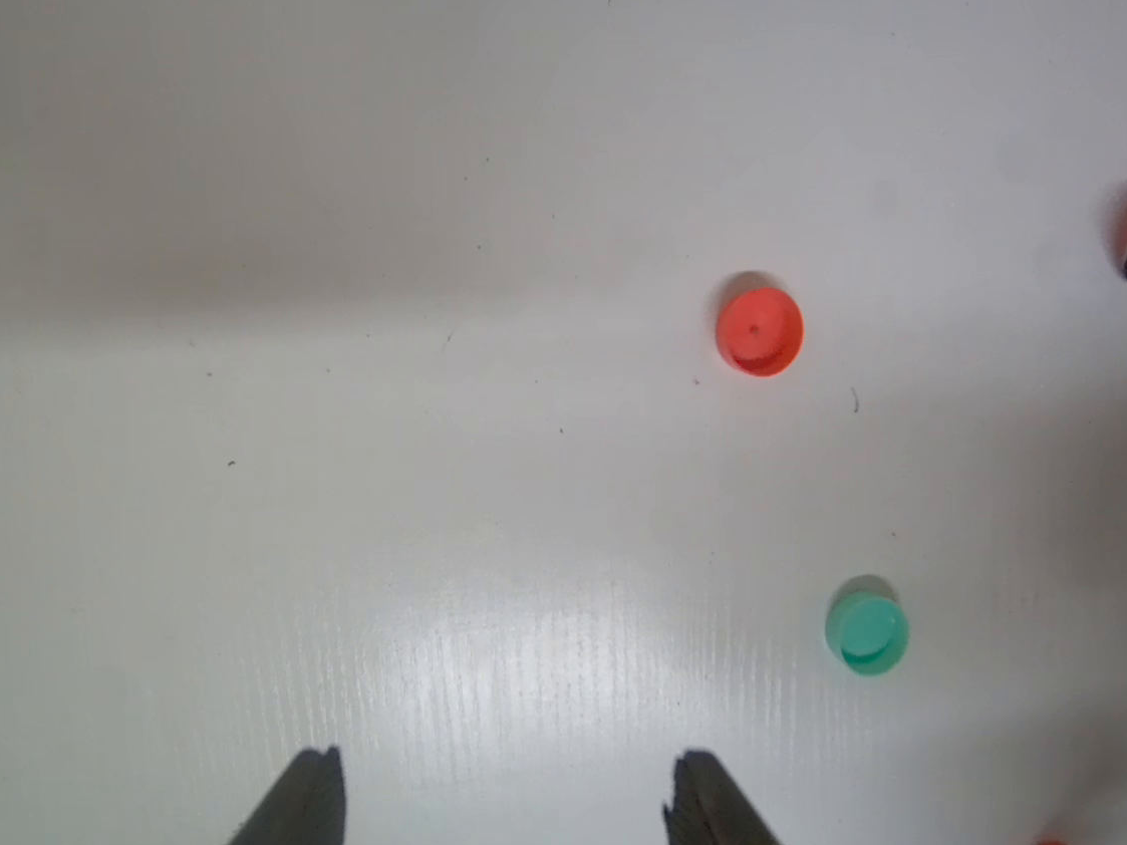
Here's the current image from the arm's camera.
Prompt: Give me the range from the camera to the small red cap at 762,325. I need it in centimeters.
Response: ~21.6 cm.

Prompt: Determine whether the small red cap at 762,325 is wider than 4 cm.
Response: No.

